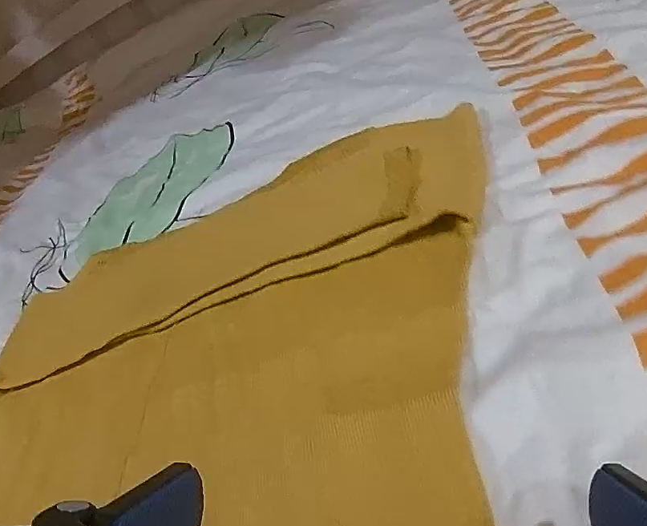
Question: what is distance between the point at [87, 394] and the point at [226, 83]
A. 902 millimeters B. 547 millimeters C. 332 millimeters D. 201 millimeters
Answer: B.

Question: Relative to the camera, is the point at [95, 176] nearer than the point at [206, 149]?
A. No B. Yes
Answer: A.

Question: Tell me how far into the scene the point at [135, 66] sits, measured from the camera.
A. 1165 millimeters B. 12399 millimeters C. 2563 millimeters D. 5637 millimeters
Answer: A.

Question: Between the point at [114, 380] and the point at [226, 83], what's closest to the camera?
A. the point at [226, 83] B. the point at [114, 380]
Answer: B.

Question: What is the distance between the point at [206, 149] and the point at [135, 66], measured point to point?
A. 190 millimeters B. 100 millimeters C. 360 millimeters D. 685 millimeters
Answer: D.

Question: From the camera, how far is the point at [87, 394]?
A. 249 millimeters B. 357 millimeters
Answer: B.

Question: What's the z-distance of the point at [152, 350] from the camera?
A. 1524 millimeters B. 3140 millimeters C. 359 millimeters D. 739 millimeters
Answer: C.

